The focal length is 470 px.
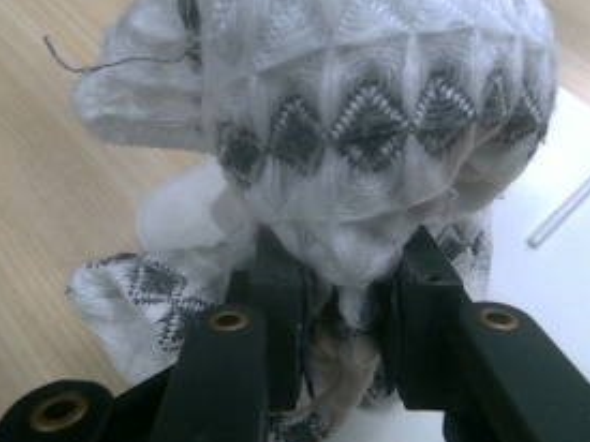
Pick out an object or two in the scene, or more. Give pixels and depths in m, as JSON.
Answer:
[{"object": "cloth", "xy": [367, 99], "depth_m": 0.063}]

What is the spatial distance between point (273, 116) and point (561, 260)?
128 millimetres

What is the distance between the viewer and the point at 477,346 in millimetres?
64

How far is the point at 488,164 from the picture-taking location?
0.075 metres

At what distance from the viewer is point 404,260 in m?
0.080

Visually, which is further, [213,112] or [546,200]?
[546,200]

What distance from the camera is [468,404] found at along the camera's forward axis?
0.069 meters

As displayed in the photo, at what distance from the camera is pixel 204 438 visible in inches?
1.91

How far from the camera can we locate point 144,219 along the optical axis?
0.149 metres

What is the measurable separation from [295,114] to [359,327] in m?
0.040

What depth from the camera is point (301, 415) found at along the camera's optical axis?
90 mm

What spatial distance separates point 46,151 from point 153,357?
10.8cm

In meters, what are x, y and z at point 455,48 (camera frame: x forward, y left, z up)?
(0.062, -0.022, 0.023)

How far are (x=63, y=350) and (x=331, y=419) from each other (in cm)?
7.6

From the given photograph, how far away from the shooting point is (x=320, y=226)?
0.239 feet

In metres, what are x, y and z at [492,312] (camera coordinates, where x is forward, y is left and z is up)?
(0.071, -0.030, -0.014)

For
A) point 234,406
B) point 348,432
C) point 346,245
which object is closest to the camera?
point 234,406

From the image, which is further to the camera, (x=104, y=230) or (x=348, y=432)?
(x=104, y=230)
